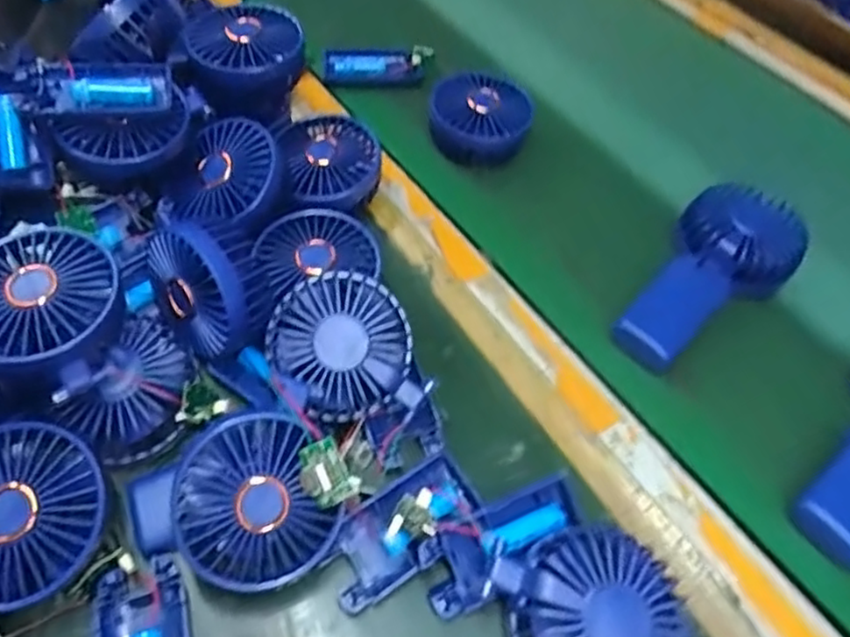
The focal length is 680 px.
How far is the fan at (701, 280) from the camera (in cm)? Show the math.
Endpoints: (780, 200), (627, 355)
Actual span ≈ 15.4 cm
Apparent span = √((780 - 627)² + (355 - 200)²) = 218 px
Distance from the camera = focal length × actual span / apparent span = 680 × 15.4 / 218 = 48.0 cm
